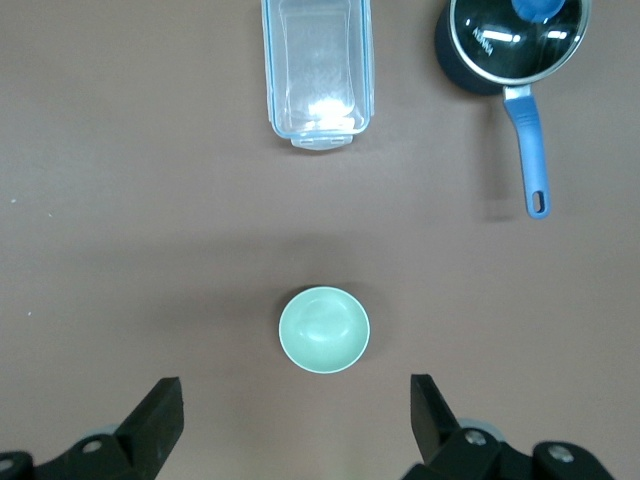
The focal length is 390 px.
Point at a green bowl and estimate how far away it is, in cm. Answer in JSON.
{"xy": [323, 322], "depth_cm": 61.3}
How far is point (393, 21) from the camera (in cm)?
54.9
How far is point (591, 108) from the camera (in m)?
0.563
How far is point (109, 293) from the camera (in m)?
0.616
